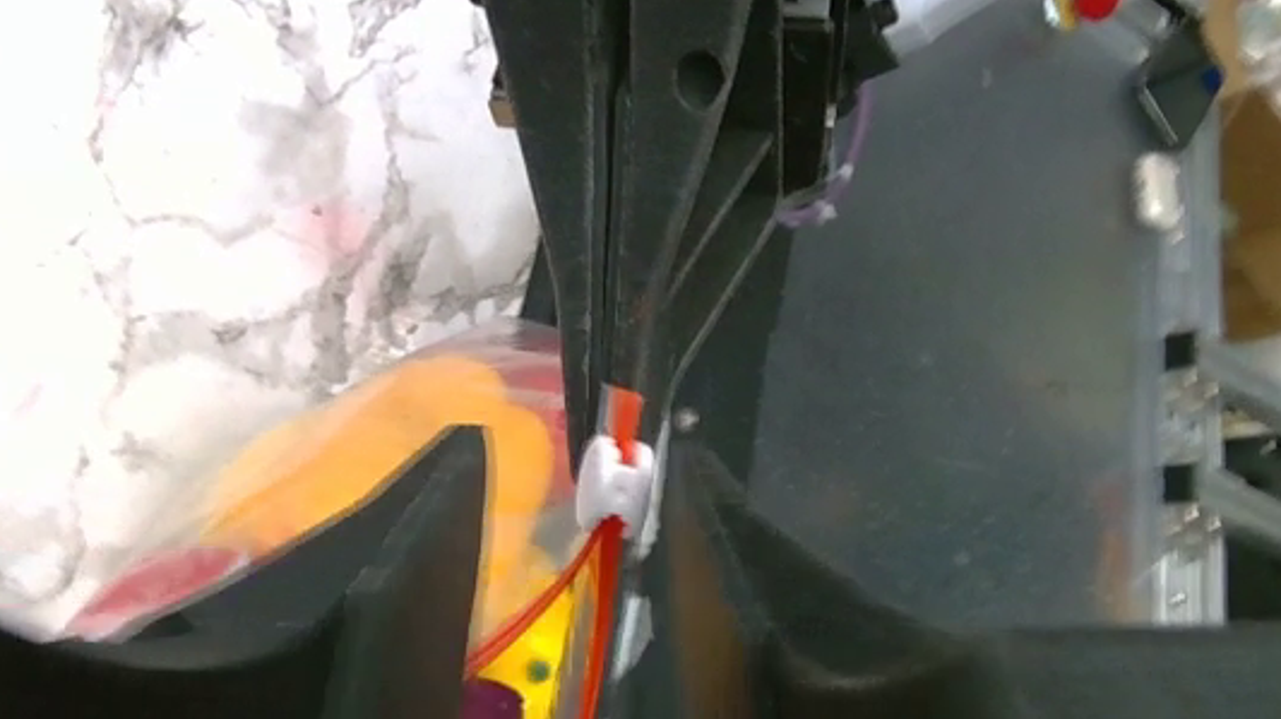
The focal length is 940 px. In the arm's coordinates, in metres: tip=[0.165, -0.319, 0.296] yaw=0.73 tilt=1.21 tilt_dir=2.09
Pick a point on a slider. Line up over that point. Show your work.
Slider: pixel (616, 482)
Going straight down, the gripper lands at: (253, 557)
Error right in the picture ≈ 0.019 m
Error up in the picture ≈ 0.000 m
Picture right, in the arm's axes = (cos(yaw), sin(yaw)) = (cos(0.73), sin(0.73)) = (0.745, 0.667)
Picture up, in the arm's axes = (-sin(yaw), cos(yaw)) = (-0.667, 0.745)
Move = error right × picture right + error up × picture up = 0.019 × (0.745, 0.667) + 0.000 × (-0.667, 0.745) = (0.014, 0.013) m
Target = tip + move = (0.165, -0.319) + (0.014, 0.013) = (0.179, -0.306) m
Length of the move = √(0.014² + 0.013²) = 0.019 m
Lined up before the move (within 0.02 m)? 0.019 < 0.02, so yes
